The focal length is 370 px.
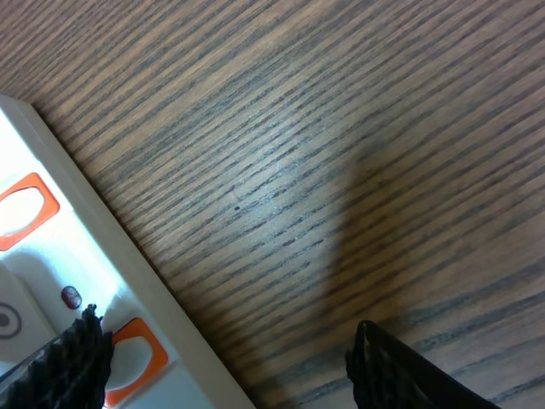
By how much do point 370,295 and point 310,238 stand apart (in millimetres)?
23

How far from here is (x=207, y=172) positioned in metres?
0.114

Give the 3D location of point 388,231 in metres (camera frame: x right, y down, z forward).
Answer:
(0.032, 0.007, 0.107)

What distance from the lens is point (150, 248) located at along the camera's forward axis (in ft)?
0.388

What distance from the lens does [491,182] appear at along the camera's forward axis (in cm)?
10.3

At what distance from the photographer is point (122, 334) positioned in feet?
0.325

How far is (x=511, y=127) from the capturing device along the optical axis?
10.1cm

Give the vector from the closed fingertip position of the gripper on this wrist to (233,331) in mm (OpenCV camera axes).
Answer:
(-3, 5, 20)

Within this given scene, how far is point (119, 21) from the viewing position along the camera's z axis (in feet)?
0.384

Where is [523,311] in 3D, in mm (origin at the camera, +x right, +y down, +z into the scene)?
(65, 28, 103)

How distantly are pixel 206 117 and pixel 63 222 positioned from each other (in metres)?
0.053

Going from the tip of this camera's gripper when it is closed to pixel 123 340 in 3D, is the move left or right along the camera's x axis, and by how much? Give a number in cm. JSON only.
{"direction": "left", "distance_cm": 3.2}

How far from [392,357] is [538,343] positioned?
0.173 feet

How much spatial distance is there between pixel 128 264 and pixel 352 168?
0.072m

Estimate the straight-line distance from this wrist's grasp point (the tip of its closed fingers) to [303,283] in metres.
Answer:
0.027

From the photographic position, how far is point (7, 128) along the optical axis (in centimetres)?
10.5

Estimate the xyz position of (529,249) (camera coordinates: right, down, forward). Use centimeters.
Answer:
(6.6, 1.2, 10.2)

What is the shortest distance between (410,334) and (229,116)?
0.268 ft

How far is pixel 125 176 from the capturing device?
119 millimetres

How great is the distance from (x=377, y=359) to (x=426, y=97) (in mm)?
69

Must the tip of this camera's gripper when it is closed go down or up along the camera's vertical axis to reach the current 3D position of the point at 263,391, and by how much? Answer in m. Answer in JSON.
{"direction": "down", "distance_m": 0.023}

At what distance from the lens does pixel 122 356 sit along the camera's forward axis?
0.319ft
